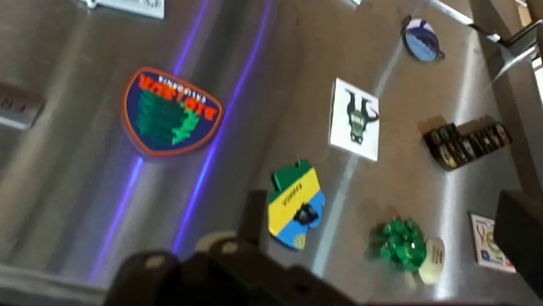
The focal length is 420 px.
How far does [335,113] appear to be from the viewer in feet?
1.331

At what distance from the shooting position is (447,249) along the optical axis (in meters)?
0.389

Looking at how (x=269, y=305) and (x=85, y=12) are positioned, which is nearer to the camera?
(x=269, y=305)

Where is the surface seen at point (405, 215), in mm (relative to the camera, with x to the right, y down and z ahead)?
(125, 58, 384)

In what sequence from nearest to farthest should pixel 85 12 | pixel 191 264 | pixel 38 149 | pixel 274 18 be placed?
1. pixel 191 264
2. pixel 38 149
3. pixel 85 12
4. pixel 274 18

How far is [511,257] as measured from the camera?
0.143 meters

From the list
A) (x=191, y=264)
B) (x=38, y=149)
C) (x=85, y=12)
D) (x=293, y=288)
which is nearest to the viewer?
(x=293, y=288)

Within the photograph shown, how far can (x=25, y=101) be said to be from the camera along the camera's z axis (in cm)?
29.1

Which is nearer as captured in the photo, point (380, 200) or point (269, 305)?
point (269, 305)

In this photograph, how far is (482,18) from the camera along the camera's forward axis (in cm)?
62.6

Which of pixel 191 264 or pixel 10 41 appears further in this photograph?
pixel 10 41

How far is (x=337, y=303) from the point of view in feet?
0.282

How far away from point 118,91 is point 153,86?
26 mm

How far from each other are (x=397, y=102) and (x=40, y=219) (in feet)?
1.143

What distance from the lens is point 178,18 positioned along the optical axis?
0.377m

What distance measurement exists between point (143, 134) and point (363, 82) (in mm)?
239

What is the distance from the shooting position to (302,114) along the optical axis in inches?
15.25

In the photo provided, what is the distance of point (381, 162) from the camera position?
40.2cm

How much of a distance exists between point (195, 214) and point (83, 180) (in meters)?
0.076

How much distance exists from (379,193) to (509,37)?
16.72 inches

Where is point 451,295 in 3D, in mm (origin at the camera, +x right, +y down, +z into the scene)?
(162, 128, 367)

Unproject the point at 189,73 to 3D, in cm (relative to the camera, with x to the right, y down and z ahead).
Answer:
(-6.7, -6.6, 35.6)

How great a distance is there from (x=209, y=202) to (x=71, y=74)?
0.134 meters
